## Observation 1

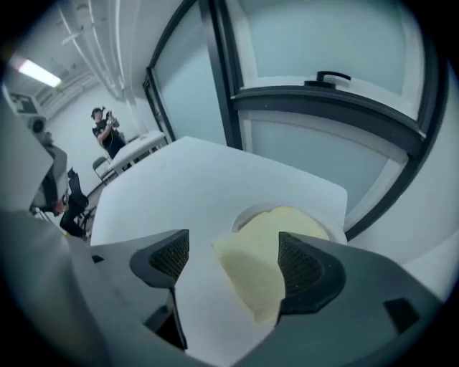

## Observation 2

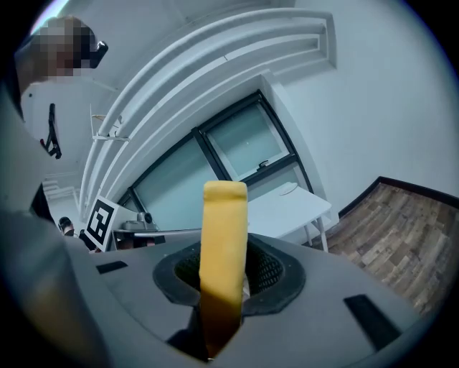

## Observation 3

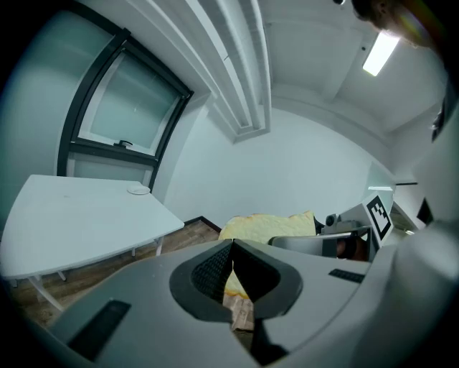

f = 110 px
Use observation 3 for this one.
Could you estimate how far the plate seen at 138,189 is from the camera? 0.622 metres.
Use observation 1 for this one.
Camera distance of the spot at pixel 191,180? 0.293 metres.
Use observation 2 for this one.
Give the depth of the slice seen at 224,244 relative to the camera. 0.068 metres.
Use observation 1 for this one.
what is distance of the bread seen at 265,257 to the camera 0.126 metres.
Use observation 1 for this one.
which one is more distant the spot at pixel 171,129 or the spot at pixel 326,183 The spot at pixel 171,129.
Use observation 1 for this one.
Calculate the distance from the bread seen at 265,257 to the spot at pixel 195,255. 0.105 metres.
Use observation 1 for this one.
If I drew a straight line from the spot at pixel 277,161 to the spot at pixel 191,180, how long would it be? 0.549 metres.
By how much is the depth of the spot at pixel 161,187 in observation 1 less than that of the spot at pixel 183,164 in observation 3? 0.773 metres.
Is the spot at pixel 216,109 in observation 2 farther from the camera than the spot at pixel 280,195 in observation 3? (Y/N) N.
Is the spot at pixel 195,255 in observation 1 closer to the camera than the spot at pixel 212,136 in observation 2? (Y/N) Y.
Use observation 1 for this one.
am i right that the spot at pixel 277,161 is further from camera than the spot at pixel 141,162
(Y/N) Y.
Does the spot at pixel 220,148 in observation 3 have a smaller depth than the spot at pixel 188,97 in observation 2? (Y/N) N.
